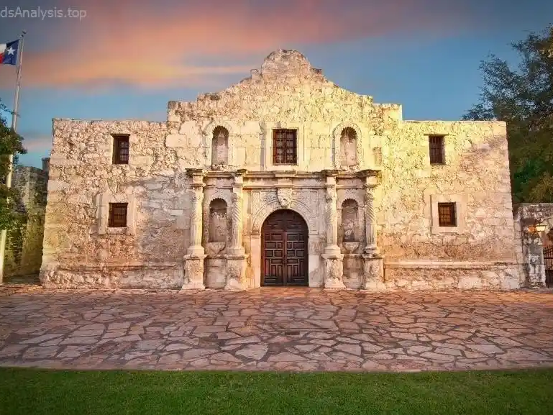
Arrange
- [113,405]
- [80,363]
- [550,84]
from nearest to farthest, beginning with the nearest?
[113,405]
[80,363]
[550,84]

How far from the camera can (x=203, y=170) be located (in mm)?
11346

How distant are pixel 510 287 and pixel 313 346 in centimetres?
981

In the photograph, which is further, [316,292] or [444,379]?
[316,292]

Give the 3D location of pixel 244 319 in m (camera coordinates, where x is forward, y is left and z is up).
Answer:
(6.86, 0.67, -2.37)

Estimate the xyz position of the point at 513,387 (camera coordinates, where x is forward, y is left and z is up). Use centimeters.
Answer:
(358, -267, -202)

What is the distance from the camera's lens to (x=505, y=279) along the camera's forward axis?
11.3m

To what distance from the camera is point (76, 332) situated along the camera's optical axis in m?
6.02

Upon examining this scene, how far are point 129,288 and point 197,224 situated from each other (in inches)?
131

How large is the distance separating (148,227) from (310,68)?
8.37 m

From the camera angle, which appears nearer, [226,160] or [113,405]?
[113,405]

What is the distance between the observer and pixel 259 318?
6975 mm

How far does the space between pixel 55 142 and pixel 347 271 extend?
1163 cm

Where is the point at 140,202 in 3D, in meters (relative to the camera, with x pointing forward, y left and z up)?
(11.83, 4.92, 0.19)

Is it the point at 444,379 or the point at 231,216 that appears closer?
the point at 444,379

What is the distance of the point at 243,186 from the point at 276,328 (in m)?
6.36

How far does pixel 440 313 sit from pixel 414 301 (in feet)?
4.93

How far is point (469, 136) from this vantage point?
39.3ft

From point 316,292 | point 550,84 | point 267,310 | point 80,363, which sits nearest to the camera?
point 80,363

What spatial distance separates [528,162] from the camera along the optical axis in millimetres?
15728

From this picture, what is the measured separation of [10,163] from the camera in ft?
37.4

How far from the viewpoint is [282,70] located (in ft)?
39.8

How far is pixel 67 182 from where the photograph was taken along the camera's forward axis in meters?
12.0
